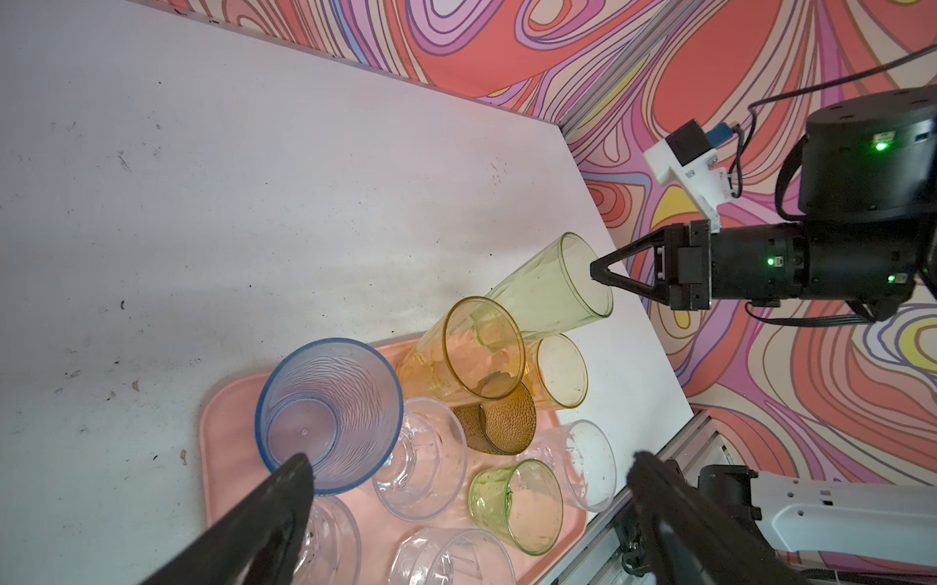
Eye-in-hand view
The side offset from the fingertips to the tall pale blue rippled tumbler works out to six inches to the left.
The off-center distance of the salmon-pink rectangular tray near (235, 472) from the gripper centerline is seven inches to the left.
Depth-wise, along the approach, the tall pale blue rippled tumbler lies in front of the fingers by seven inches.
